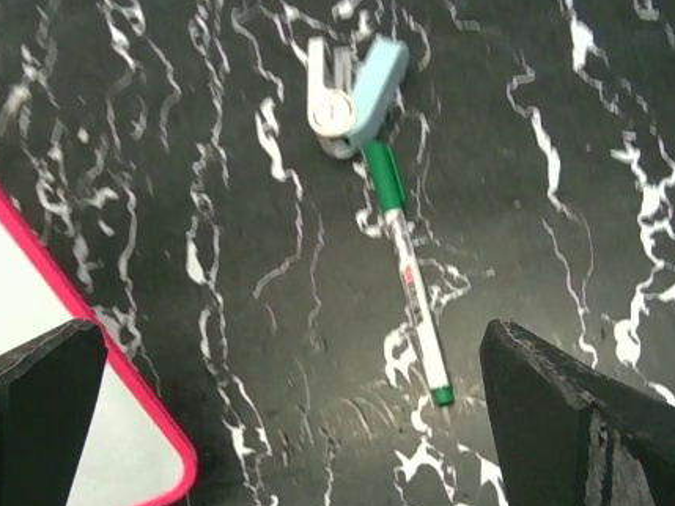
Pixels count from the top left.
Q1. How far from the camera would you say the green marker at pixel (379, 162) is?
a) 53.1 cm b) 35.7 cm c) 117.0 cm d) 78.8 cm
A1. b

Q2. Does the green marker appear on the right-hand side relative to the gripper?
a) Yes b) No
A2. a

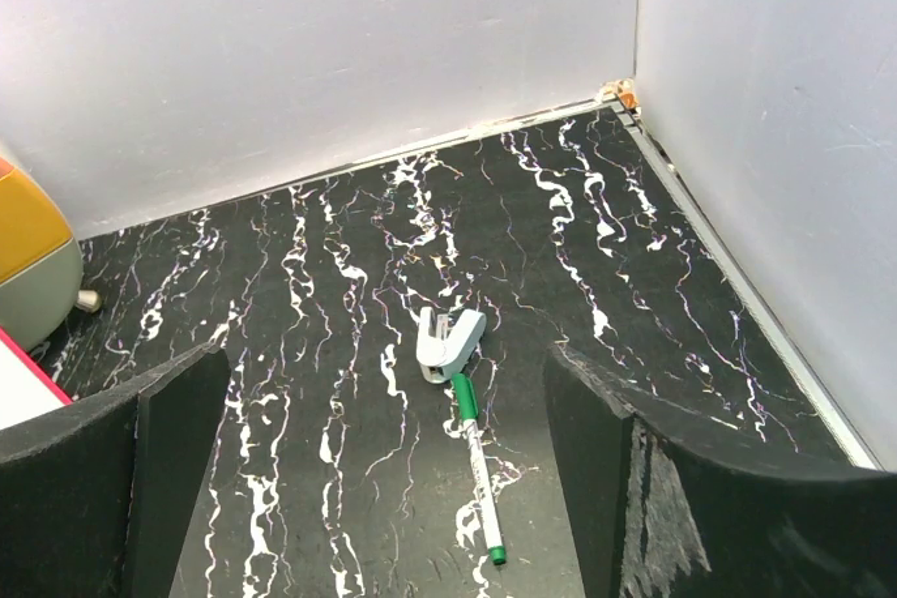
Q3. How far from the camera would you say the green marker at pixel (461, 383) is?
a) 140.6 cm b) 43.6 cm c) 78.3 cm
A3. b

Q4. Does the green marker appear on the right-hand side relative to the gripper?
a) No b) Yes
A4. b

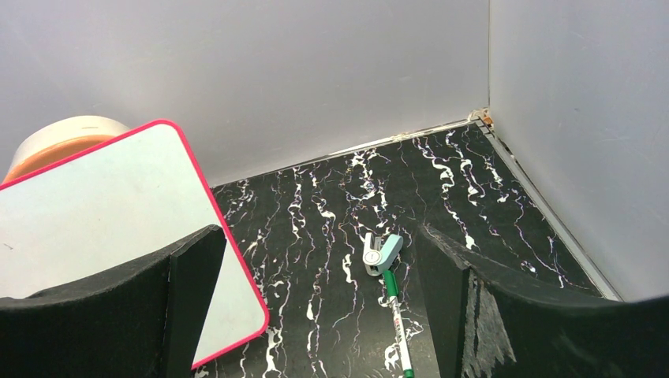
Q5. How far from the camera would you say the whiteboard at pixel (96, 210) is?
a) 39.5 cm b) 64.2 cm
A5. a

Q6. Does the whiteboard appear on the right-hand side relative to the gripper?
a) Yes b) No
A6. b

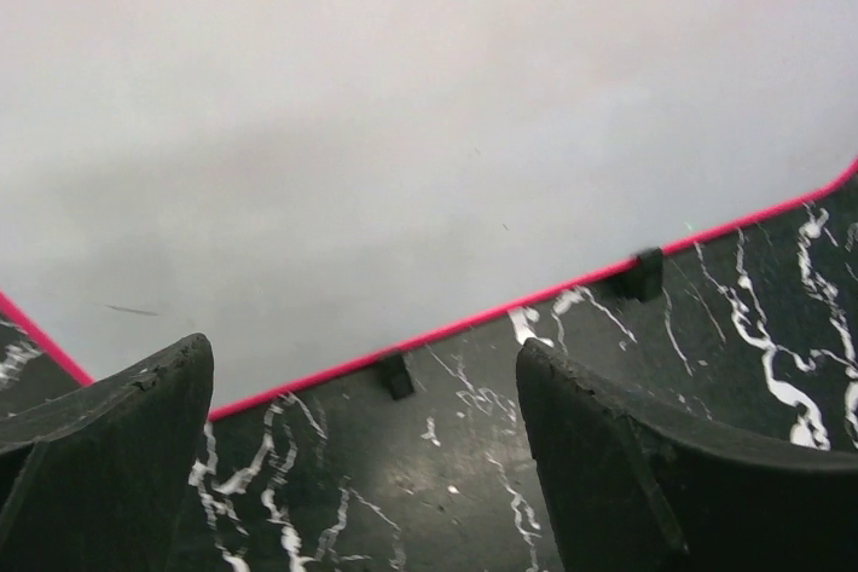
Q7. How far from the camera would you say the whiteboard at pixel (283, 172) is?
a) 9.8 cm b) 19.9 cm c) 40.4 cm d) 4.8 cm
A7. b

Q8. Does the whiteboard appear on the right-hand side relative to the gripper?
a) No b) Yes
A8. a

